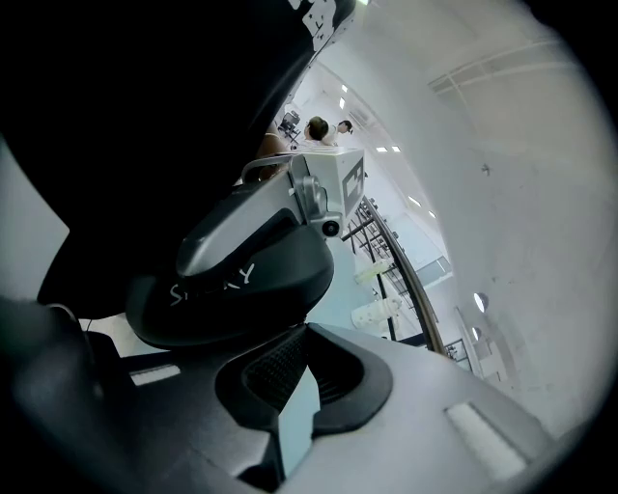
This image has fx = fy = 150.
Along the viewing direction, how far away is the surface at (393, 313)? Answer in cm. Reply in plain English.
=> From the lens, the surface at (393, 313) is about 46.4cm away.
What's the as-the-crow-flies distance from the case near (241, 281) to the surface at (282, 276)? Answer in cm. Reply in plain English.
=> The Euclidean distance from the case near (241, 281) to the surface at (282, 276) measures 2.6cm.
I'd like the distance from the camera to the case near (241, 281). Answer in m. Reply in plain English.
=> The camera sees the case near (241, 281) at a depth of 0.086m.
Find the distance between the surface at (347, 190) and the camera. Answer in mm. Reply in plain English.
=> Measured from the camera, the surface at (347, 190) is 139mm away.
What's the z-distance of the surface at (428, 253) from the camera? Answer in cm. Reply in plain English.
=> The camera sees the surface at (428, 253) at a depth of 482.2cm.
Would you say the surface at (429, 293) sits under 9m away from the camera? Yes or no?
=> yes
